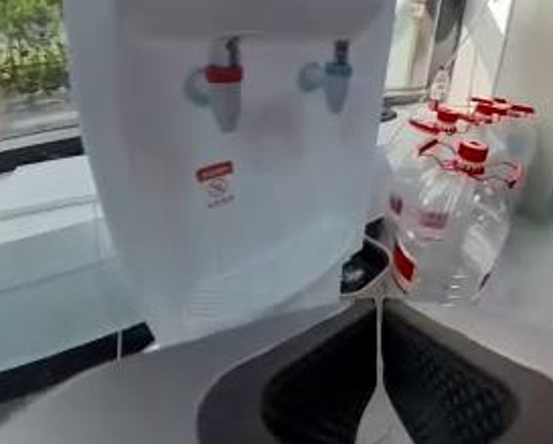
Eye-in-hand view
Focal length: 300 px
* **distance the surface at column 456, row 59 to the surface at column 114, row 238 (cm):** 155
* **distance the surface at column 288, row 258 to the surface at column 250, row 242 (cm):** 6
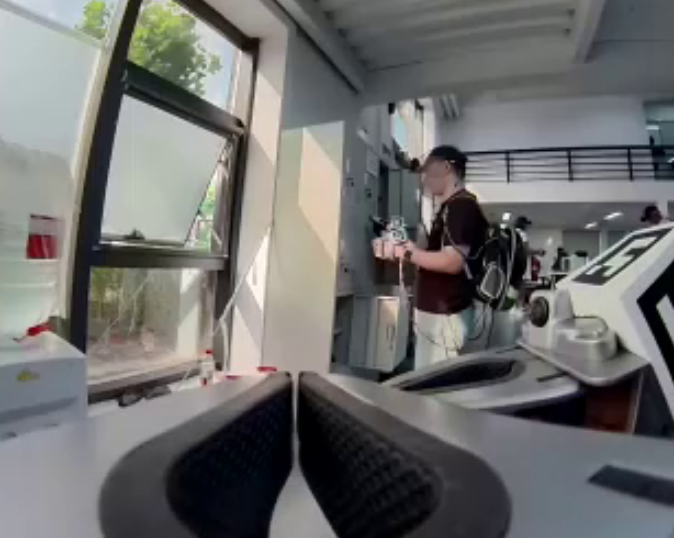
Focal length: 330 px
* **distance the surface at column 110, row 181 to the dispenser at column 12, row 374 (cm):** 105
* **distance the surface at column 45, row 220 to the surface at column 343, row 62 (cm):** 252
